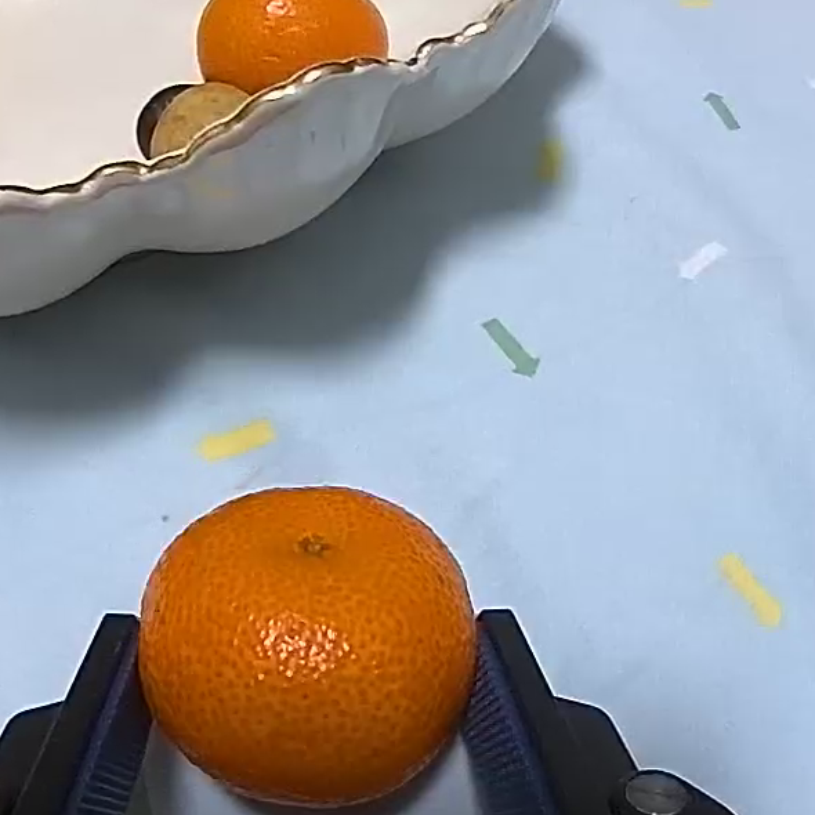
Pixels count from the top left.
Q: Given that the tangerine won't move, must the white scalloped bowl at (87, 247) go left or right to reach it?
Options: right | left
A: right
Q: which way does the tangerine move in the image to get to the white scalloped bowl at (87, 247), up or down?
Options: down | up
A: up
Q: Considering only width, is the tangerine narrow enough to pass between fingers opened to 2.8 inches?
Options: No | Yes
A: Yes
